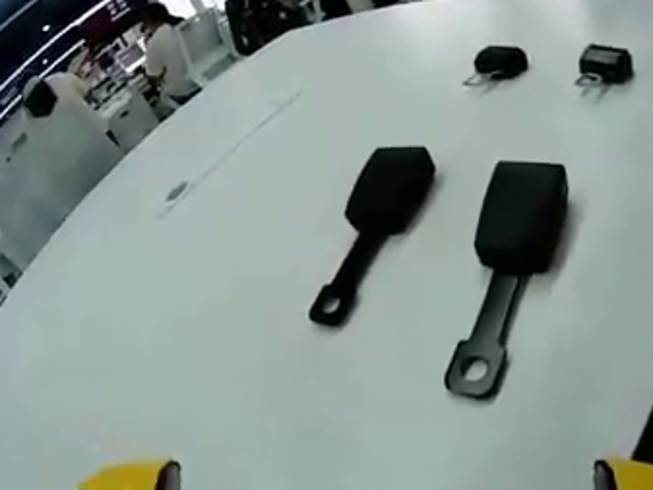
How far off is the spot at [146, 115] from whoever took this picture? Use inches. Maybe 100.6 in.
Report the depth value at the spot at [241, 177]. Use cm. The camera is 48.9 cm from the spot at [241, 177].
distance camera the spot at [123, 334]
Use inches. About 15.2 in from the camera.
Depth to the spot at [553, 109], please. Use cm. 31.8 cm from the camera.
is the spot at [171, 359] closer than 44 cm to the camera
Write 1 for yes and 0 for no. 1
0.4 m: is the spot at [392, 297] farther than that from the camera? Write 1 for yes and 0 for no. 0
